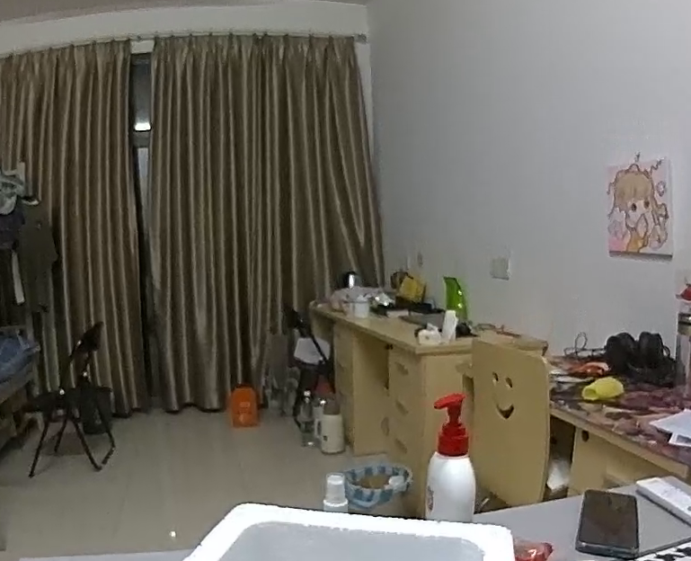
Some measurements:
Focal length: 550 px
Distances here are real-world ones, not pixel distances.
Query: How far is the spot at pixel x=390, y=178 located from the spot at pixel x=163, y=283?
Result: About 1.73 metres.
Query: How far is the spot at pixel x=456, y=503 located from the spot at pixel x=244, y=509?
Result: About 0.20 metres.
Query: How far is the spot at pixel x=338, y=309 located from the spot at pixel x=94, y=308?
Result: About 1.73 metres.
